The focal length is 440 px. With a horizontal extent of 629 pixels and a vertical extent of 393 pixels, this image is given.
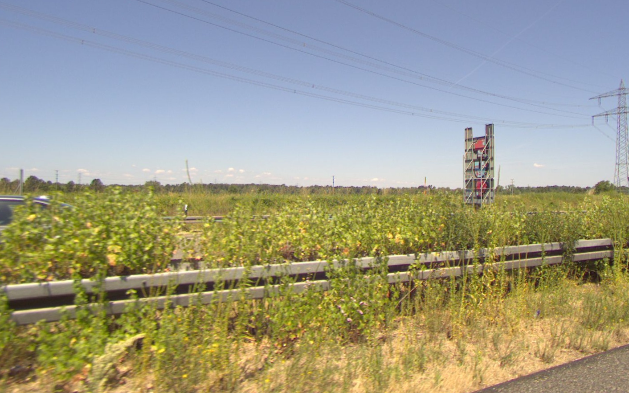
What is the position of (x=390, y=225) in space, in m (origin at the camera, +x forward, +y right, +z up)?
(4.93, 0.87, -0.32)

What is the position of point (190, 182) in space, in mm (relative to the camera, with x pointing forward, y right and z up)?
(4662, -1293, 141)

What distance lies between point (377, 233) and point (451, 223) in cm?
110

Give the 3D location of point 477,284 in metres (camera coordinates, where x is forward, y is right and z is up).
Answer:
(4.88, 1.84, -0.95)

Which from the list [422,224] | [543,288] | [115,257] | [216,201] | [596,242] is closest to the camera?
[115,257]

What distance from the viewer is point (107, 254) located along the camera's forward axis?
3.63 m

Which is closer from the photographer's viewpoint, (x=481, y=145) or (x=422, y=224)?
(x=422, y=224)

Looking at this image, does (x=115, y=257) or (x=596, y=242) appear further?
(x=596, y=242)

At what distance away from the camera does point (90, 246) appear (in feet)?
11.8

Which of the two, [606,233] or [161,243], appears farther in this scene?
[606,233]

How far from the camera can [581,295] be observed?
5.14m

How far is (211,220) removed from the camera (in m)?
4.26

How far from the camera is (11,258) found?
3.51m

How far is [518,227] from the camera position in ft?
19.6

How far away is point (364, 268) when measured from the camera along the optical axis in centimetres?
467

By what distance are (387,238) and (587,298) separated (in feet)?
7.59

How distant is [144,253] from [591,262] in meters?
6.75

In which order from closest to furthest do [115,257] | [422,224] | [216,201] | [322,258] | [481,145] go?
[115,257]
[322,258]
[422,224]
[216,201]
[481,145]

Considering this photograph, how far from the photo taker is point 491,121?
33662 millimetres

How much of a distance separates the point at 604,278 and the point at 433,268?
282 centimetres

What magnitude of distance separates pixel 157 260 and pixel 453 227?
346cm

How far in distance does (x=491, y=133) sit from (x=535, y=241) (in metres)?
30.3

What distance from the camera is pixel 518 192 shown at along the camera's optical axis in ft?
138
